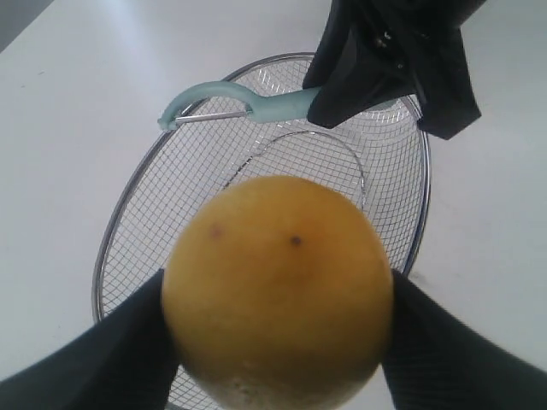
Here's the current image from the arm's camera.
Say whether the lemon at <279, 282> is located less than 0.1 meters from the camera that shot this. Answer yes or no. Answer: Yes.
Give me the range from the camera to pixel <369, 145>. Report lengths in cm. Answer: 38.9
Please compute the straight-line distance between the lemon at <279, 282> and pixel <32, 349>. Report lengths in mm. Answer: 334
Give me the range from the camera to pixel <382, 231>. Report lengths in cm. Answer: 34.6
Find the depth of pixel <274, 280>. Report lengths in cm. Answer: 8.5
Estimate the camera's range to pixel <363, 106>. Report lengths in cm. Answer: 19.7
